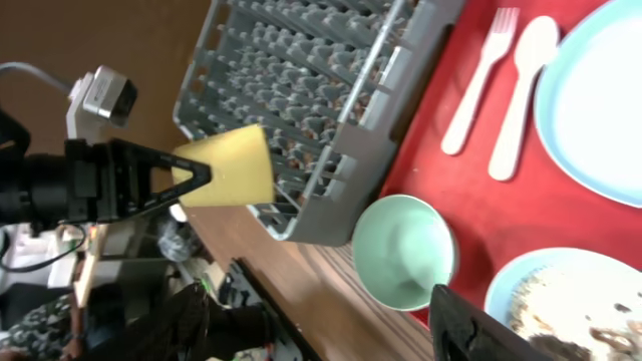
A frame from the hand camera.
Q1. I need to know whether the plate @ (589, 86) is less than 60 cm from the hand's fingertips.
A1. Yep

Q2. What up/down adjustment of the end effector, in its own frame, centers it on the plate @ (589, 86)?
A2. Up 2.8 cm

